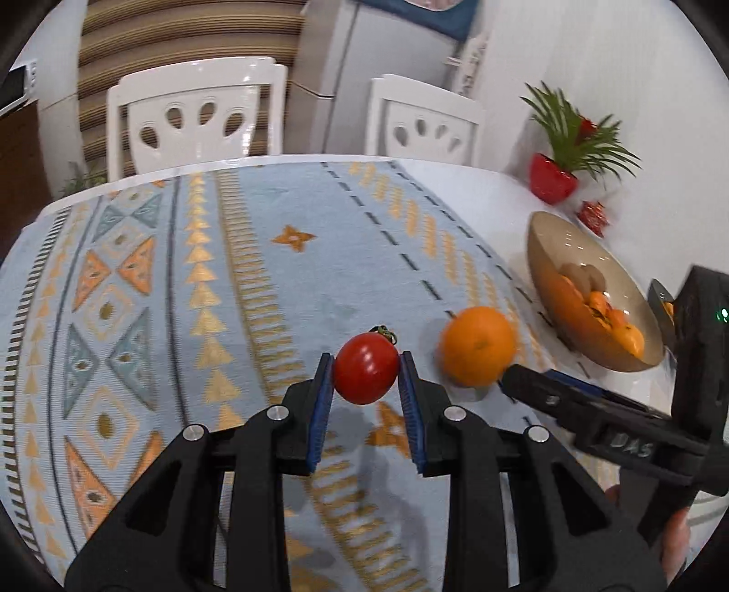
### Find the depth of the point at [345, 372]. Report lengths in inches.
4.2 inches

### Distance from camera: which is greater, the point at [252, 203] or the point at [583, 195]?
The point at [583, 195]

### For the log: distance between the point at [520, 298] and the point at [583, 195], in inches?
26.4 inches

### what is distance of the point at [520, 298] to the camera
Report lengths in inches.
11.7 inches

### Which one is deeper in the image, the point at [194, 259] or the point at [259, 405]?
The point at [194, 259]

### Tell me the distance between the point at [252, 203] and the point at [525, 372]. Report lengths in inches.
12.2 inches

